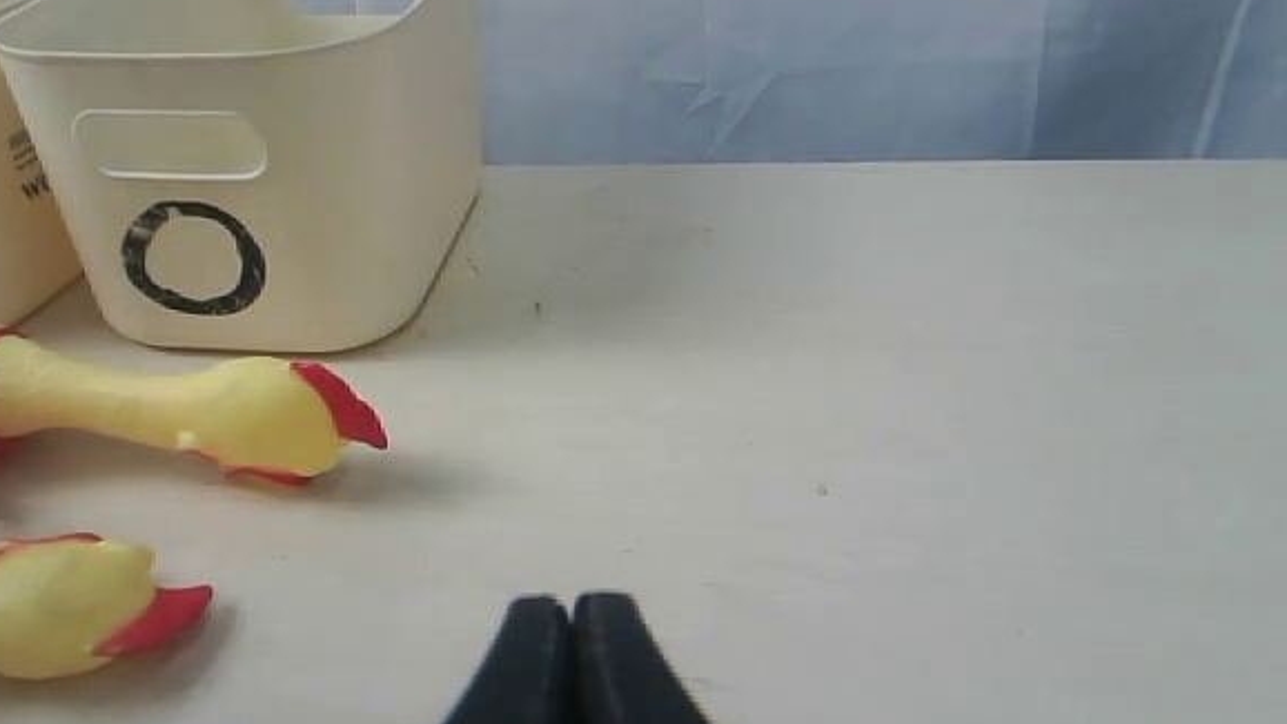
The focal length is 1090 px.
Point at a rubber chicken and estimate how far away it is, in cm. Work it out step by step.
Location: (67, 604)
Edges: (28, 540), (42, 678)
Apparent size = √((42 - 28)² + (678 - 540)²) = 139 px
Physical size ≈ 4.3 cm
Depth = focal length · physical size / apparent size = 1090 · 4.3 / 139 = 33.7 cm
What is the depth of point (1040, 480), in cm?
41.3
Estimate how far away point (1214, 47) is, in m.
0.729
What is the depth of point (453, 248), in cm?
59.5
